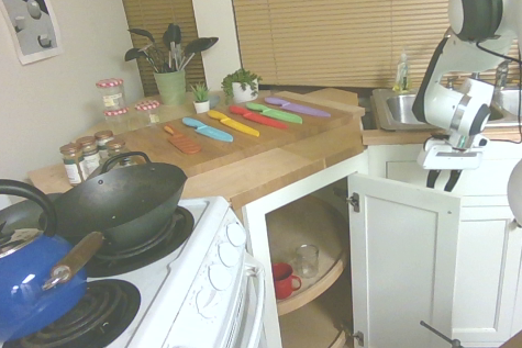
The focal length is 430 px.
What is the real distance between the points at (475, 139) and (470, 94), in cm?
15.0
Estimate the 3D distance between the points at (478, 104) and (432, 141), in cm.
16.8
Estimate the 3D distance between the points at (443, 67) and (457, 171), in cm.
39.1
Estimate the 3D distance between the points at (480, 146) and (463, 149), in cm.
6.0
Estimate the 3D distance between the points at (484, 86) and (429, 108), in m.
0.150
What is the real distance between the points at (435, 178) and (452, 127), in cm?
20.5
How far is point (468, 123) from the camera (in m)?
1.005
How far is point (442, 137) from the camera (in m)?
1.137
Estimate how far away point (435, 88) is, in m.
0.997
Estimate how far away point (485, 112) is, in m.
1.004
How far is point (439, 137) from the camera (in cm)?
113.6
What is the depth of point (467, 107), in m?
1.006
